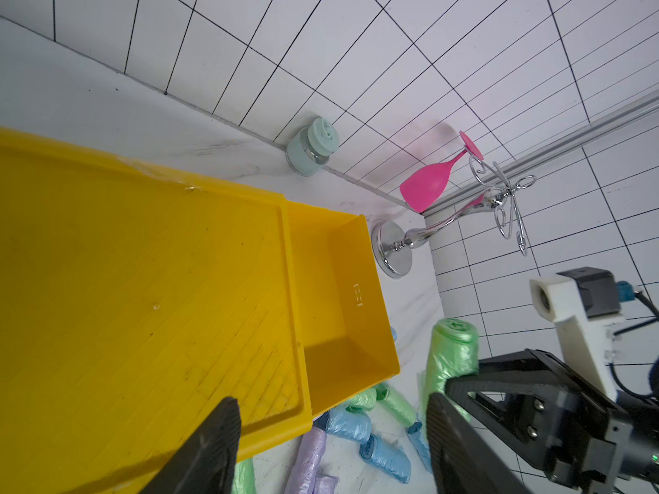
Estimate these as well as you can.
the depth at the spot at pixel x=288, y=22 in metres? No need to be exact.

0.40m

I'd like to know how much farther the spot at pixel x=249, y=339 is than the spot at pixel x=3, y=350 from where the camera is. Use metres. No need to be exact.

0.08m

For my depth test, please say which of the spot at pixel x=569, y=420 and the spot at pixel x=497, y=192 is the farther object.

The spot at pixel x=497, y=192

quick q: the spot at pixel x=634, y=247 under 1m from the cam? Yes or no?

Yes

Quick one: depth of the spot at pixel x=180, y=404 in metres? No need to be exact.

0.16m

